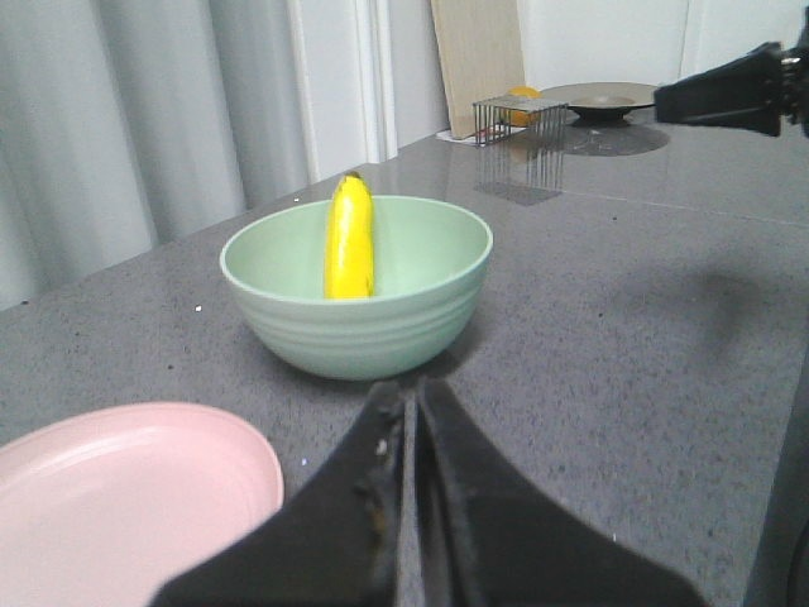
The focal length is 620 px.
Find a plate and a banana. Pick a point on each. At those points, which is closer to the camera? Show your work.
Plate: pixel (121, 496), depth ≈ 36.3 cm
Banana: pixel (349, 239), depth ≈ 49.8 cm
Compare the depths: 36.3 < 49.8
Closer to the camera: plate
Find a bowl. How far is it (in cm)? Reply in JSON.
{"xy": [431, 243], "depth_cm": 52.0}
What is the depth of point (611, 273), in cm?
60.8
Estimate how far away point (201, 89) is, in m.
0.731
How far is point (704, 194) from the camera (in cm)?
79.5
